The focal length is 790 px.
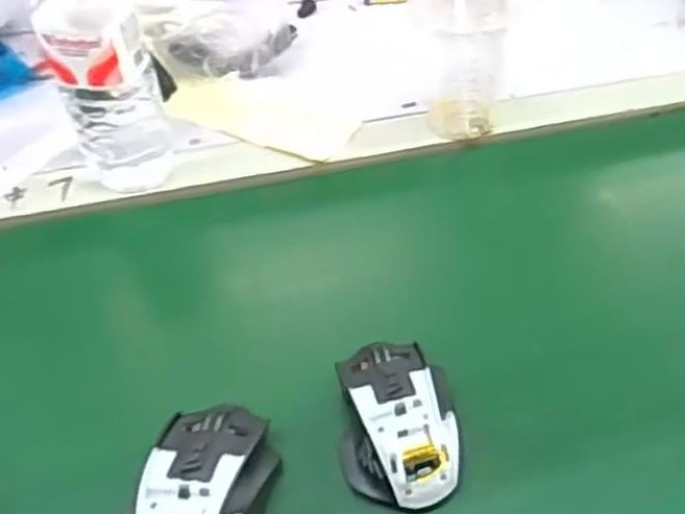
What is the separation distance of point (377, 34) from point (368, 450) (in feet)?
1.689

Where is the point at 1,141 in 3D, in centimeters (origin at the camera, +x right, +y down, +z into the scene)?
(-29.3, -10.6, 77.7)

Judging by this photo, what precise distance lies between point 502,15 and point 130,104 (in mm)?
317

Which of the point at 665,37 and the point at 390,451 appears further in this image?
the point at 665,37

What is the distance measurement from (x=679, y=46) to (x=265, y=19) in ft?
1.544

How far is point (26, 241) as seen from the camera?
809 mm

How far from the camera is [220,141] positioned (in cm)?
75.0

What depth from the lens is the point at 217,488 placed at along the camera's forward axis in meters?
0.488

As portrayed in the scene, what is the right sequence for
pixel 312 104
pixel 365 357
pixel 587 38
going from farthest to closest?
pixel 587 38 > pixel 312 104 > pixel 365 357

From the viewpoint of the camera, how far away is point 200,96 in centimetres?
80.1

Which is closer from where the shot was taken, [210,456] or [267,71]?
[210,456]

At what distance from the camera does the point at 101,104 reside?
2.174 ft

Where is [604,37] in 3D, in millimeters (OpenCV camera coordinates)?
(301, -255, 864)

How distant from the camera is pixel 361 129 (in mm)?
752

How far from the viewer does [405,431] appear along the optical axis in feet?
1.643

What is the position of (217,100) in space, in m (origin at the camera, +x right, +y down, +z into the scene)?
(-0.114, -0.152, 0.793)

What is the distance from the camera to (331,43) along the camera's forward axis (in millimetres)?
862

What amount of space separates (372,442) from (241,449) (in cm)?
7.8

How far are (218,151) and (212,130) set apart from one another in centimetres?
2.0

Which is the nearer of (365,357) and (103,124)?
(365,357)

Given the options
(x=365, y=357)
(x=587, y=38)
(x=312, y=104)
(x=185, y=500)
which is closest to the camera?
(x=185, y=500)

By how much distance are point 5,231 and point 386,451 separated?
465 millimetres

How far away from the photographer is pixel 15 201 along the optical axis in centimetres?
70.9
